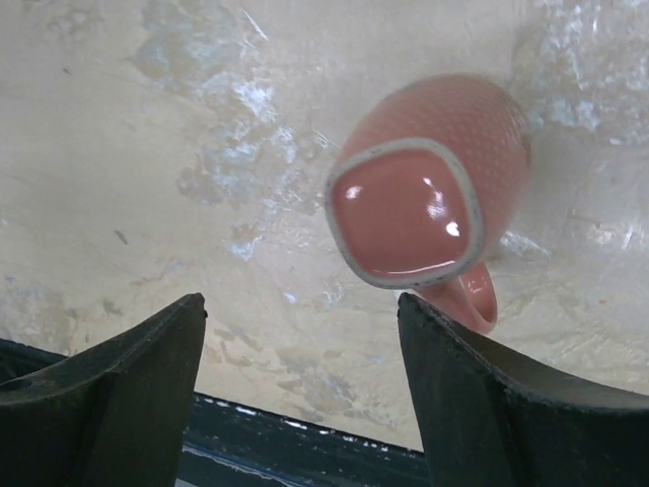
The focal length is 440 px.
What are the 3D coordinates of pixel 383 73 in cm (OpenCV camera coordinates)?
(3.0, -8.7, 22.9)

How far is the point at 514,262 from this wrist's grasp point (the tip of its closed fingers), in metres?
0.144

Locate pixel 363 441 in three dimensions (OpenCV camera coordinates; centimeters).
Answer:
(2.8, 14.6, 32.3)

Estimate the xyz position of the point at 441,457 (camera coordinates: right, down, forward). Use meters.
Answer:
(0.028, 0.052, 0.107)

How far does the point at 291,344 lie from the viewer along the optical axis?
0.317 meters

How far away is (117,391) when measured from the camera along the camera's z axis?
0.072 metres

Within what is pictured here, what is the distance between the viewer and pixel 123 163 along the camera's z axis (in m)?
0.315

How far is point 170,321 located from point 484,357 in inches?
2.89

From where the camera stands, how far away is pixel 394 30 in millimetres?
220

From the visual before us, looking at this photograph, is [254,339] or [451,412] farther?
[254,339]

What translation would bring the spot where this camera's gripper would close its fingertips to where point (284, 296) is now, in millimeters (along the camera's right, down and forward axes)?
(-19, 9, 156)

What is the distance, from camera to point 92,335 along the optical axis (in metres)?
0.405

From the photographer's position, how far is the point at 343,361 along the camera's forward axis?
0.305m

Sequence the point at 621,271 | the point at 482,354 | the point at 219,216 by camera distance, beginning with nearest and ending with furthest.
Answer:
the point at 482,354, the point at 621,271, the point at 219,216

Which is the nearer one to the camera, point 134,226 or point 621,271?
point 621,271

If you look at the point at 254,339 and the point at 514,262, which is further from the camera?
the point at 254,339

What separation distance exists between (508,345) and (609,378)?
0.053 m

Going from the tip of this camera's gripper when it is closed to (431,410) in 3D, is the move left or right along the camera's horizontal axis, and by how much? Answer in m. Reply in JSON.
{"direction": "right", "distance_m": 0.037}

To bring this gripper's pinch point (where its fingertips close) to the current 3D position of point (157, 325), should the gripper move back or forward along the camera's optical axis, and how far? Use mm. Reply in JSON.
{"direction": "back", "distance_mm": 41}

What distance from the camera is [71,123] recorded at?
320 mm

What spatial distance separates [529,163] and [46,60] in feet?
1.075

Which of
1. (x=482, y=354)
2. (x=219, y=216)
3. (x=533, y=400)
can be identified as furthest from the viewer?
(x=219, y=216)

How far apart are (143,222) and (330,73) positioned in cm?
18.3

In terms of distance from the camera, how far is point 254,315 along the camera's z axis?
32.1cm

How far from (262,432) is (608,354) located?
25.5 centimetres

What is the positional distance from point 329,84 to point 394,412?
0.218 metres

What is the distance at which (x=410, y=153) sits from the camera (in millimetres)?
133
